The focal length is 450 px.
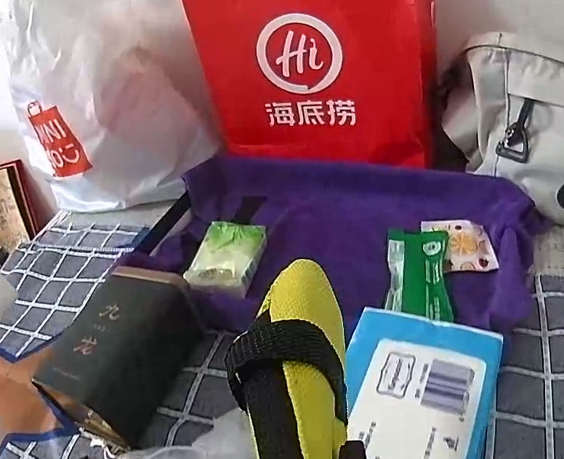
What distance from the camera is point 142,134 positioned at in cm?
48.2

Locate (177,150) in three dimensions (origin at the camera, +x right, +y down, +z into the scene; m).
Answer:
(-0.122, -0.096, 0.516)

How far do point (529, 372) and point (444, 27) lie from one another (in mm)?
387

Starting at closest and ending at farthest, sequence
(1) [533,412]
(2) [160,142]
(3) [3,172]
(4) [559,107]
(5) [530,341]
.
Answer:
(1) [533,412]
(5) [530,341]
(4) [559,107]
(2) [160,142]
(3) [3,172]

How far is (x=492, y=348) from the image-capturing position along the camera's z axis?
0.758ft

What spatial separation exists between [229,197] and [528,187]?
0.321 metres

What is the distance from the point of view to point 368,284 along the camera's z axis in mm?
364

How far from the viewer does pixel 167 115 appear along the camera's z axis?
1.633 ft

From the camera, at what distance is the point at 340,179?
1.547 ft

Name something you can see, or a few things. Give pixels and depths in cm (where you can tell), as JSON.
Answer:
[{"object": "dark box", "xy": [124, 354], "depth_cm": 28.1}, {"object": "yellow mesh pouch", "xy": [302, 310]}]

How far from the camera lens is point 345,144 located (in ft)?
1.520

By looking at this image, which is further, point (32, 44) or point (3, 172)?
point (3, 172)

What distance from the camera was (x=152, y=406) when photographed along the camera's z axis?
11.88 inches

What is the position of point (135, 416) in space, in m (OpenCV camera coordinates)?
(-0.106, 0.126, 0.284)

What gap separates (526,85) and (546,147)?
6.1 centimetres

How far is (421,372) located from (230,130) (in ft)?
1.222

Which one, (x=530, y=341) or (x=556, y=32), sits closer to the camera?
(x=530, y=341)

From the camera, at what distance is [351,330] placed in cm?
29.6
